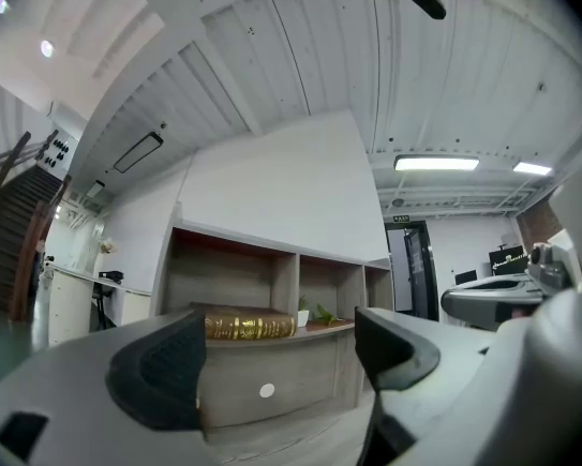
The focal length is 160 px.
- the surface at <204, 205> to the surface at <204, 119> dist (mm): 1038
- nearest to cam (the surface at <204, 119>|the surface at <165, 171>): surface at <204, 119>
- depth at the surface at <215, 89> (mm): 1154
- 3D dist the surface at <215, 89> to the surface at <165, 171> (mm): 1443
